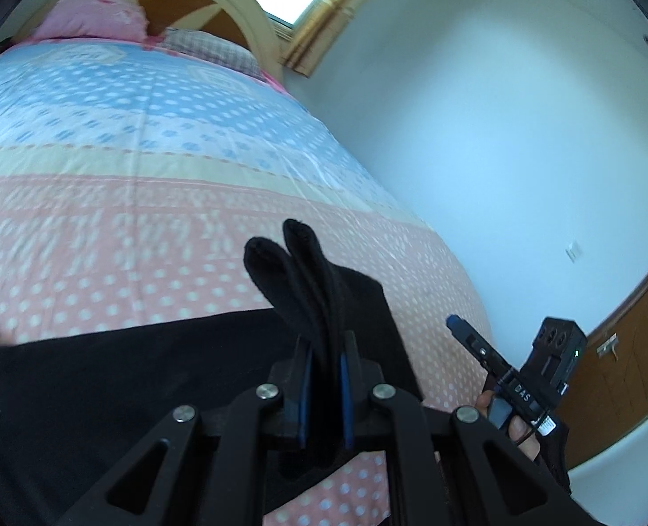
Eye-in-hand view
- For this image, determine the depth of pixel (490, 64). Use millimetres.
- 1096 millimeters
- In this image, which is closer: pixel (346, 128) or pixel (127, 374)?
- Pixel (127, 374)
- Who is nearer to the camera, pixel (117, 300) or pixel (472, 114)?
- Pixel (117, 300)
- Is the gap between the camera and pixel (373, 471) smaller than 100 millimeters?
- Nope
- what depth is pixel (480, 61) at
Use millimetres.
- 1145 millimeters
